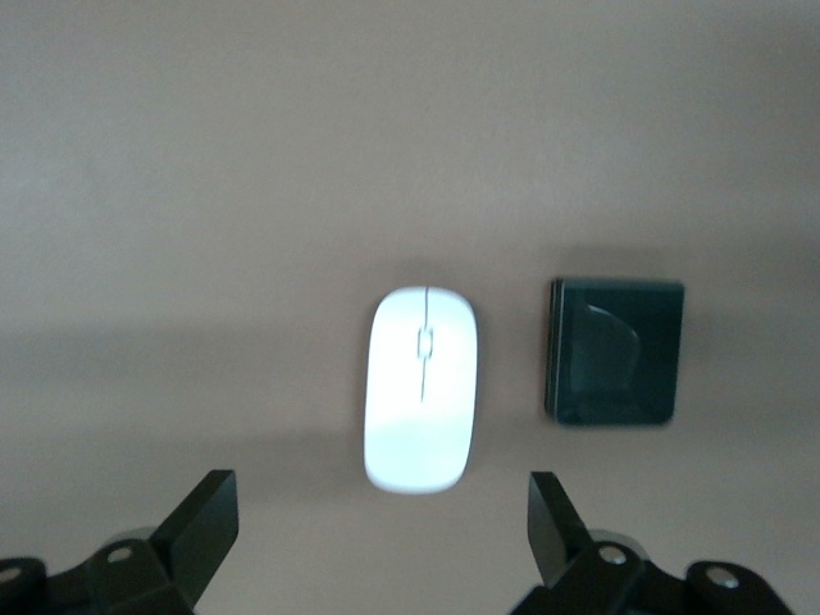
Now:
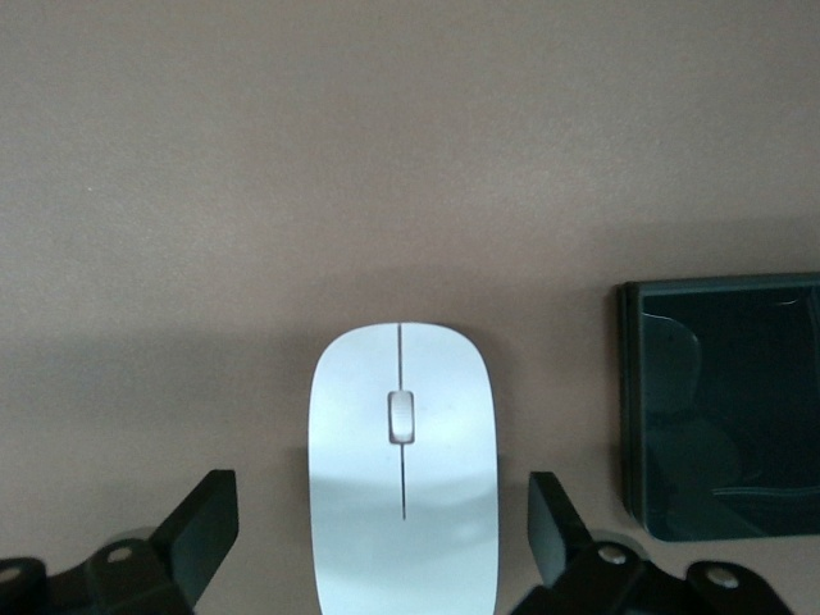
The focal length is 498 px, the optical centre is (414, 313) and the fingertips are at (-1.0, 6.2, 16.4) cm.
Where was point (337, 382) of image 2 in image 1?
[387, 322]
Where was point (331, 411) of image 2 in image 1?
[383, 338]
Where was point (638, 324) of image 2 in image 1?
[560, 305]
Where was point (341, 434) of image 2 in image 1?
[389, 352]
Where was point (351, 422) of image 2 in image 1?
[394, 349]
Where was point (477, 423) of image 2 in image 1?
[467, 360]
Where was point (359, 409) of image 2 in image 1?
[399, 341]
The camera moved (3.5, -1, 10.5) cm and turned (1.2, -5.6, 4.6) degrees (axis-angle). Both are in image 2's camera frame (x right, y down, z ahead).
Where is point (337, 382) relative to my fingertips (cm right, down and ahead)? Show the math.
Same point in image 1: (387, 322)
Lens distortion: small
Without the rotation = (387, 322) rotated by (-1.2, 5.6, -4.6) degrees = (437, 333)
Disparity in x = 437 − 337 = 100 px
Pixels from centre = 437 − 414 = 23 px
Depth = (focal length × move right − pixels from centre × move ahead) / disparity = (498 × 3.5 − 23 × 10.5) / 100 = (1743 − 241.5) / 100 = 1501.5 / 100 = 15.0 cm
Right of the camera = (x − centre x) × depth / focal length = (337 − 414) × 15.0 / 498 = -2.3 cm
Down from the camera = (y − centre y) × depth / focal length = (382 − 313) × 15.0 / 498 = 2.1 cm
Offset = (right, down, depth) − fingertips = (-2.3, 2.1, 15.0) − (-1.0, 6.2, 16.4) = (-1.3, -4.1, -1.4) cm
If I closed now, would that point be between the fingertips? no
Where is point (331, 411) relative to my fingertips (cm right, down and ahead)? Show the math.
Same point in image 1: (383, 338)
Lens distortion: small
Without the rotation = (383, 338) rotated by (-1.2, 5.6, -4.6) degrees = (434, 349)
Disparity in x = 434 − 331 = 103 px
Pixels from centre = 434 − 414 = 20 px
Depth = (focal length × move right − pixels from centre × move ahead) / disparity = (498 × 3.5 − 20 × 10.5) / 103 = (1743 − 210) / 103 = 1533 / 103 = 14.9 cm
Right of the camera = (x − centre x) × depth / focal length = (331 − 414) × 14.9 / 498 = -2.5 cm
Down from the camera = (y − centre y) × depth / focal length = (411 − 313) × 14.9 / 498 = 2.9 cm
Offset = (right, down, depth) − fingertips = (-2.5, 2.9, 14.9) − (-1.0, 6.2, 16.4) = (-1.5, -3.3, -1.5) cm
If I closed now, would that point be between the fingertips? no
